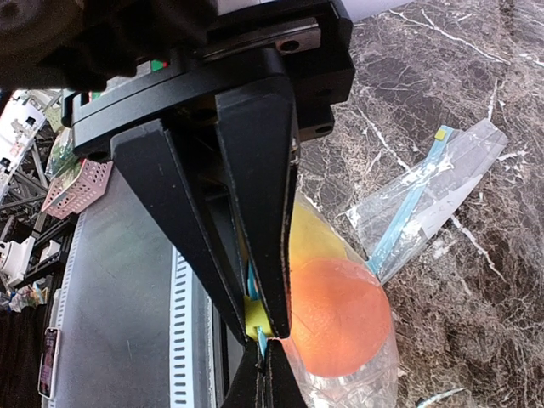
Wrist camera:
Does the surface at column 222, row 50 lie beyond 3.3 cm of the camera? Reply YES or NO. YES.
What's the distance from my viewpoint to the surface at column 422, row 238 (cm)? 24.3 cm.
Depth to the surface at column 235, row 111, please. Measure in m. 0.068 m.
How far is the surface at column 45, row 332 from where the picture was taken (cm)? 46.9 cm.
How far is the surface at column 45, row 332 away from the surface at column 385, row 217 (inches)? 26.9 in.
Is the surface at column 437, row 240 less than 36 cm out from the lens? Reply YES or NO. YES.
